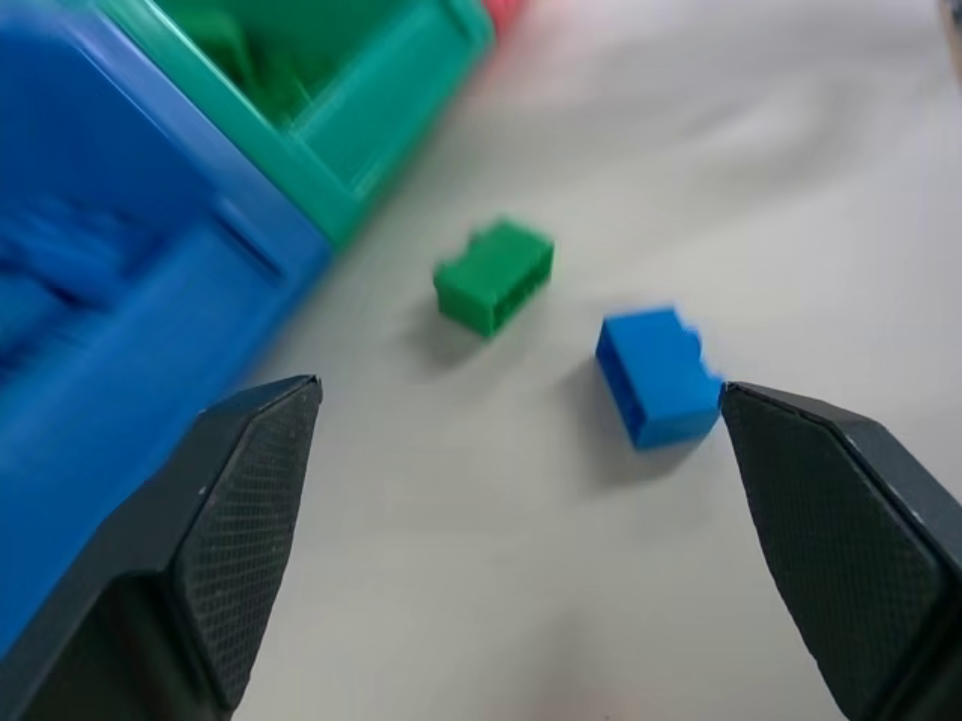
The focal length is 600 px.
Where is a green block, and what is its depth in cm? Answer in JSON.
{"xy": [502, 269], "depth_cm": 17.1}
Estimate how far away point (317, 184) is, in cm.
15.3
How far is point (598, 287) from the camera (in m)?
0.19
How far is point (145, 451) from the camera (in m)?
0.12
